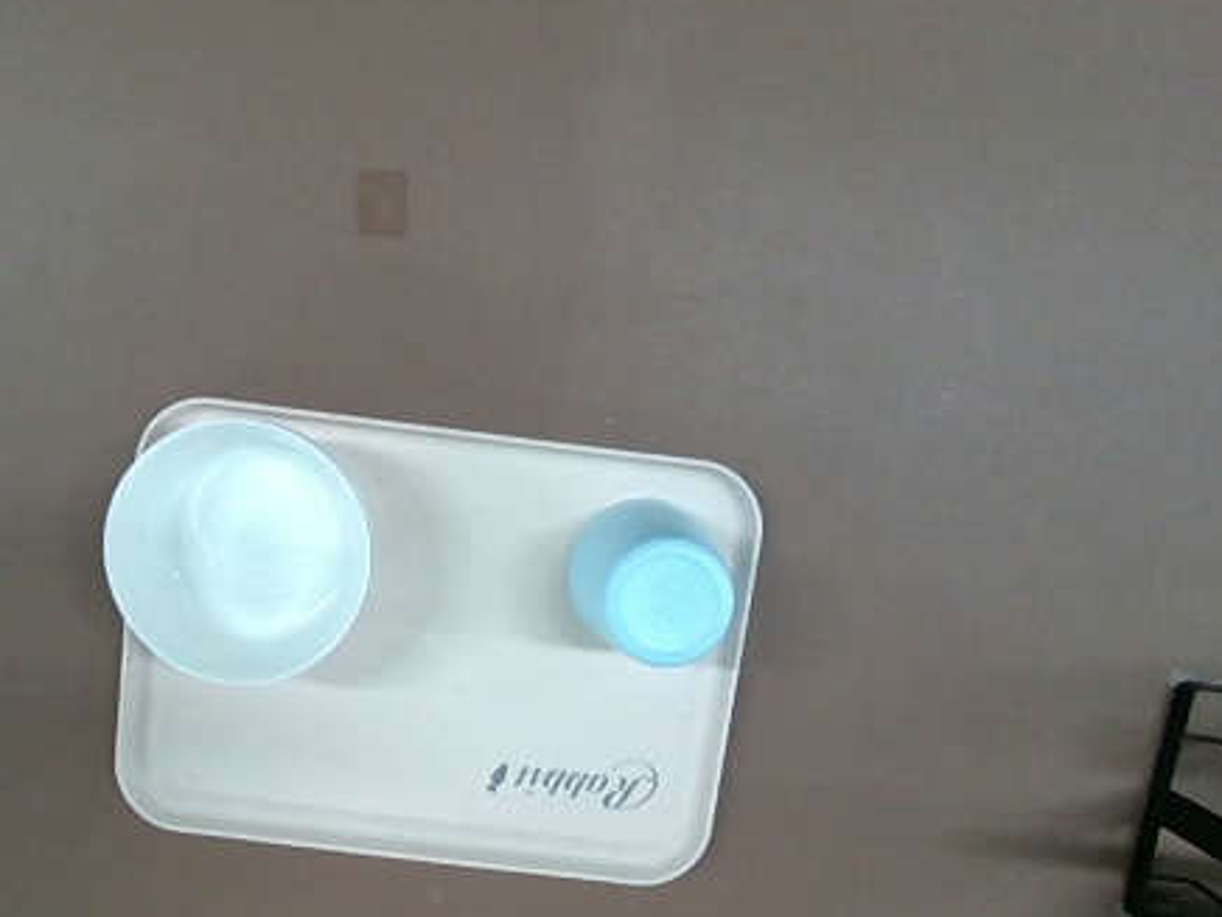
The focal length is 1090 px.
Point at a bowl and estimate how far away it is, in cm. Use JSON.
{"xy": [236, 534], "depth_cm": 52.3}
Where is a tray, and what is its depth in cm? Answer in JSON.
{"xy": [466, 730], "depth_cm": 56.3}
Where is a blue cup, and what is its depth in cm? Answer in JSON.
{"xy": [648, 573], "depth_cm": 44.7}
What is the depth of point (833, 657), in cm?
55.7
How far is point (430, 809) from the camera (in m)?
0.571
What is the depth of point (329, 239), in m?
0.518
